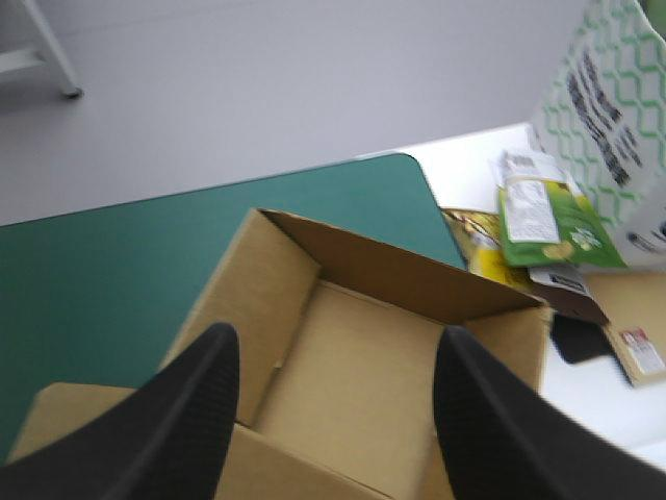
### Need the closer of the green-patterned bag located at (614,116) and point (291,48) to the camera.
The green-patterned bag located at (614,116).

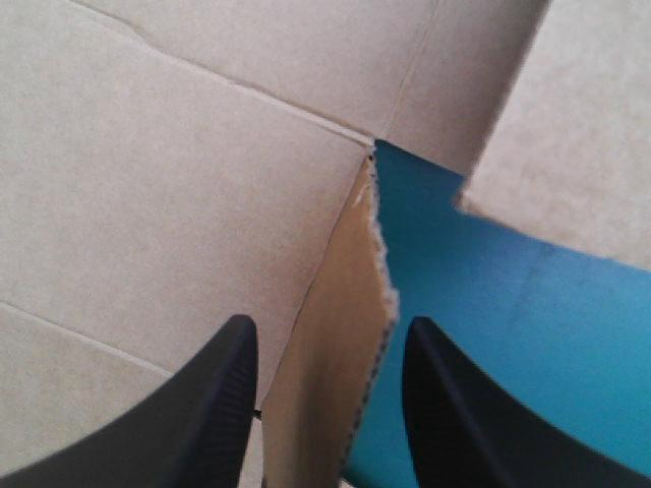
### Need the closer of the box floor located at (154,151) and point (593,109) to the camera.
Point (593,109).

